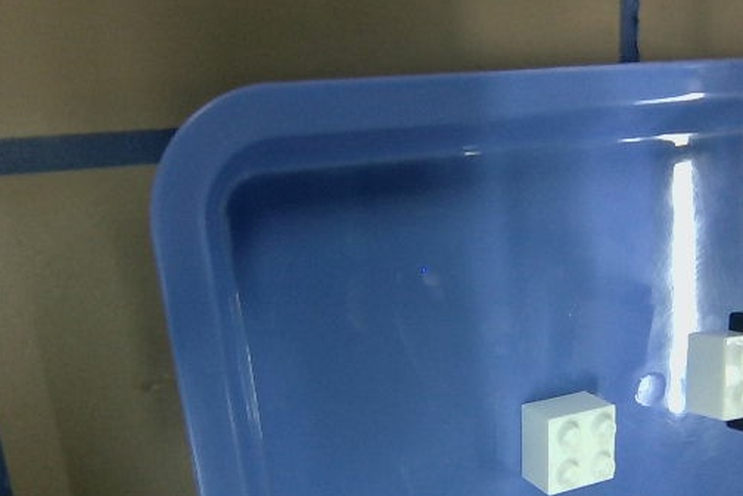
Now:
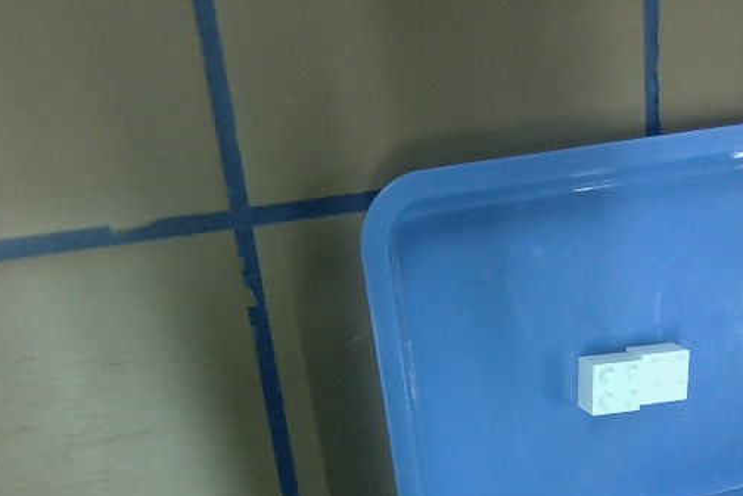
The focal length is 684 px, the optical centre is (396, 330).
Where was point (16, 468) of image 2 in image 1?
out of view
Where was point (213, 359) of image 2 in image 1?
out of view
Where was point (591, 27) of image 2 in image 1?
out of view
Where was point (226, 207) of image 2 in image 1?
out of view
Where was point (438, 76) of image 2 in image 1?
out of view
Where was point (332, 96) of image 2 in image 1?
out of view
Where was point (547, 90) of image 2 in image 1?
out of view
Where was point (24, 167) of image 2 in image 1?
out of view
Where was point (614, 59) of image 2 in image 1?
out of view
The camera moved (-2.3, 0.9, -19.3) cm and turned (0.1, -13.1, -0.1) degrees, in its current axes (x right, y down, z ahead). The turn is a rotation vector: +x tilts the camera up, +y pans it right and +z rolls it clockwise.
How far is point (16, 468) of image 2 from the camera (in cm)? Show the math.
Same point in image 1: out of view, so can't triangulate
Estimated depth ≈ 39.6 cm
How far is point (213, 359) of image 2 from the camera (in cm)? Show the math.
Same point in image 1: out of view, so can't triangulate
Estimated depth ≈ 40.4 cm
